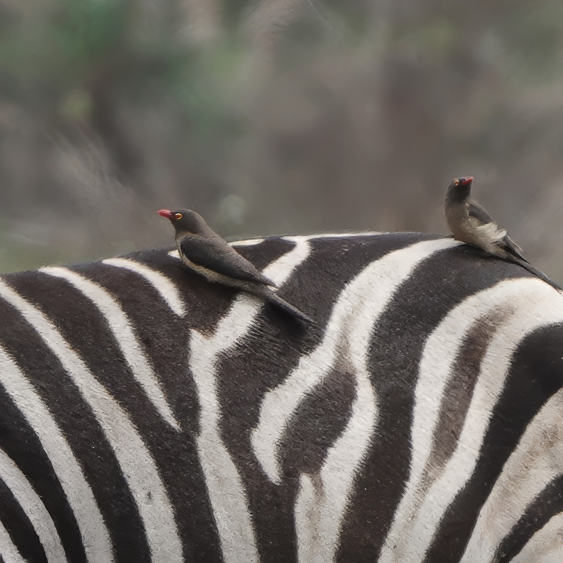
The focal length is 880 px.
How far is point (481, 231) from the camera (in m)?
0.888
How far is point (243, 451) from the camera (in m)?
0.818
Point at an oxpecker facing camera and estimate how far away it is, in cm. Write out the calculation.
Pixel: (221, 259)
Edges: (158, 211), (312, 322)
Size in pixels = √((312 - 158)² + (322 - 211)²) = 190 px
Real size ≈ 19.0 cm
Distance = focal length · real size / size in pixels = 880 · 19.0 / 190 = 88.0 cm
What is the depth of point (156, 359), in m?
0.846
